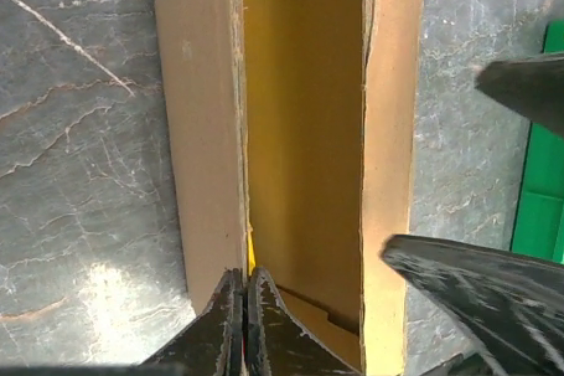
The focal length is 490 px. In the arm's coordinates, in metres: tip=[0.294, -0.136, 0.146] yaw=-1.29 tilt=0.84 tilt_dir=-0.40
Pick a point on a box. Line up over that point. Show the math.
Box: pixel (288, 15)
Spot straight below the gripper: (98, 199)
Error right in the picture ≈ 0.066 m
Error up in the picture ≈ 0.087 m
Picture right, in the arm's axes = (cos(yaw), sin(yaw)) = (cos(-1.29), sin(-1.29)) = (0.277, -0.961)
Picture up, in the arm's axes = (-sin(yaw), cos(yaw)) = (0.961, 0.277)
Move = error right · picture right + error up · picture up = 0.066 · (0.277, -0.961) + 0.087 · (0.961, 0.277) = (0.102, -0.039) m
Goal = tip + move = (0.294, -0.136) + (0.102, -0.039) = (0.396, -0.175) m
Length of the move = √(0.102² + (-0.039)²) = 0.109 m
Lined up already (within 0.02 m)? 0.109 ≥ 0.02, so no
